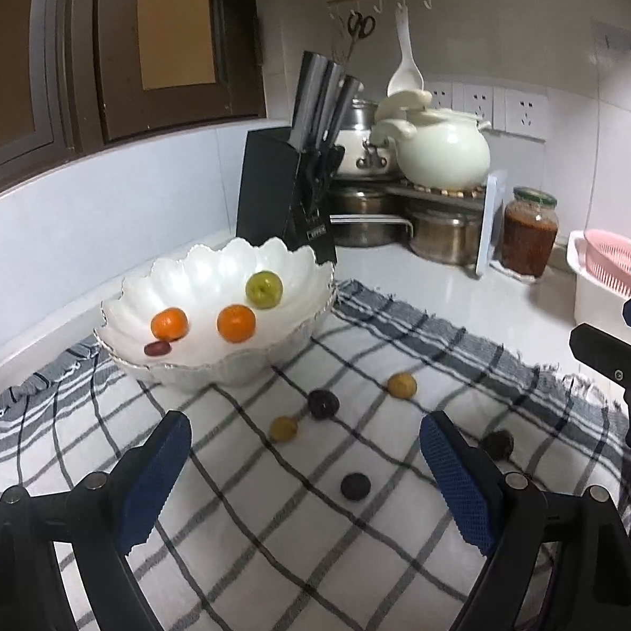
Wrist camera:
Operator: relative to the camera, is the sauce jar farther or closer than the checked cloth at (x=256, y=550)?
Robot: farther
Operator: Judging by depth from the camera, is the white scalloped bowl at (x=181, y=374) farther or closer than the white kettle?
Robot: closer
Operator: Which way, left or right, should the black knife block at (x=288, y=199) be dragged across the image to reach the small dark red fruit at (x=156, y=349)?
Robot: left
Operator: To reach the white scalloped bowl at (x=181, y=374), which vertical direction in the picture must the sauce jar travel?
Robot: down
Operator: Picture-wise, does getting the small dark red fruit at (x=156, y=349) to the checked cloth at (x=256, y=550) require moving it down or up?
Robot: down
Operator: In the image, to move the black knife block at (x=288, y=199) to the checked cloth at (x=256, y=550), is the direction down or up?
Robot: down
